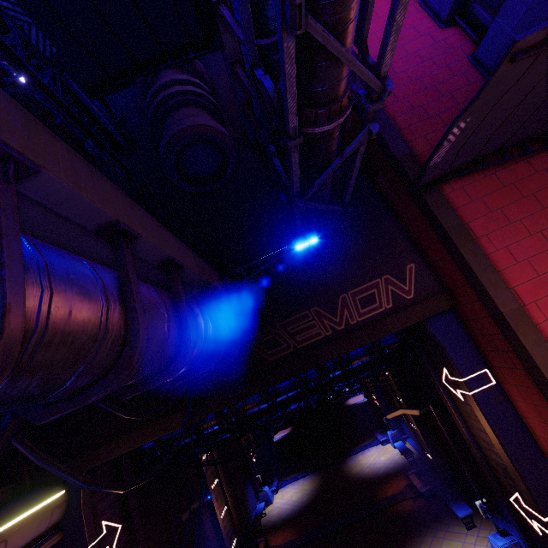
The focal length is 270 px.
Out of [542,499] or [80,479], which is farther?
[542,499]

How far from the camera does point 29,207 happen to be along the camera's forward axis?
9.39 feet

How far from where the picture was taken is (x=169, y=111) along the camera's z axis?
980cm

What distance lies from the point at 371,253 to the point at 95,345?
876 centimetres

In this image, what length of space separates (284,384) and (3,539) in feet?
30.6

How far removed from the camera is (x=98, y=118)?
11086 mm

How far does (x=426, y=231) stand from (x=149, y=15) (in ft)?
32.0

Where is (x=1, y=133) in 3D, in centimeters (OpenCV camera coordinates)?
(-214, -110, 215)

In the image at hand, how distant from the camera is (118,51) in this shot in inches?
296

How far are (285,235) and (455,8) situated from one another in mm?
9147

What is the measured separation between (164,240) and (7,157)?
266 cm

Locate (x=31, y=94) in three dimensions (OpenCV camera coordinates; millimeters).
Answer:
(-2798, -2068, 3158)

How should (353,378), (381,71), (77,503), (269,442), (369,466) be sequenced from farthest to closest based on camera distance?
(269,442) → (369,466) → (353,378) → (77,503) → (381,71)

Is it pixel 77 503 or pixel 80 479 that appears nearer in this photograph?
pixel 80 479

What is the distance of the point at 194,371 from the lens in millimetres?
6461

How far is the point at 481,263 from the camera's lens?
7094mm

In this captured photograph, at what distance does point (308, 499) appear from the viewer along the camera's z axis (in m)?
20.1

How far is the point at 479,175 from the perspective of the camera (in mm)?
7875

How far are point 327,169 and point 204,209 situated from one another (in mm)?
5870

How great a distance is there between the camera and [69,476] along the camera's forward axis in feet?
12.4

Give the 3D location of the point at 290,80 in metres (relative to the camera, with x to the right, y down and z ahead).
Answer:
(0.28, -3.26, 4.63)

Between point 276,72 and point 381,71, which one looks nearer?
point 381,71

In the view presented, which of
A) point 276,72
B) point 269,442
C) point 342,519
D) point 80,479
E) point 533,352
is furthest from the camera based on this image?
point 269,442
